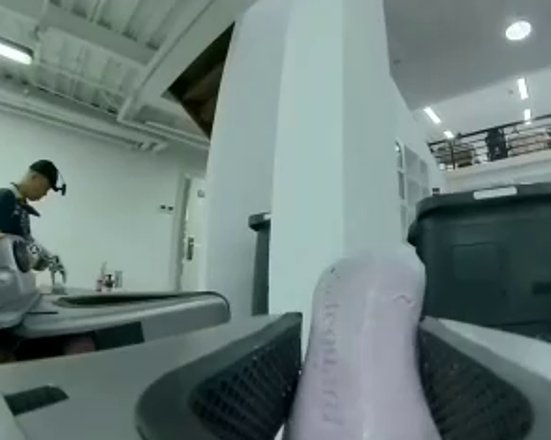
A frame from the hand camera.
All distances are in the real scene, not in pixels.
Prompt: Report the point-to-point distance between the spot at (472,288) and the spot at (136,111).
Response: Around 327.7 cm.

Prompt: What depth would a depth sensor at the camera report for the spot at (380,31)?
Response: Around 68.0 cm.

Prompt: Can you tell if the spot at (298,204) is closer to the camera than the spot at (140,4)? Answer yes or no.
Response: Yes.

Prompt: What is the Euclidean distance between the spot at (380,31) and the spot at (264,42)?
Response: Around 105.6 cm.

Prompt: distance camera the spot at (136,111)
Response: Around 287.7 cm.

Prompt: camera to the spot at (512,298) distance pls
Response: Around 62.0 cm.

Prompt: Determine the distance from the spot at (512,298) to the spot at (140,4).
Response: Around 265.1 cm.

